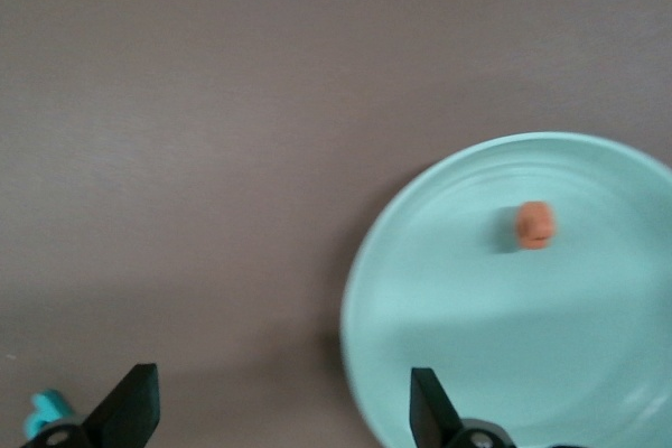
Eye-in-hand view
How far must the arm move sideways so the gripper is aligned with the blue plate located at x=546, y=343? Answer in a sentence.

The TCP must translate sideways to align with the blue plate located at x=546, y=343, by 0.140 m right.

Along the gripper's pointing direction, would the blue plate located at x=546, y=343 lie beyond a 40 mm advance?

Yes

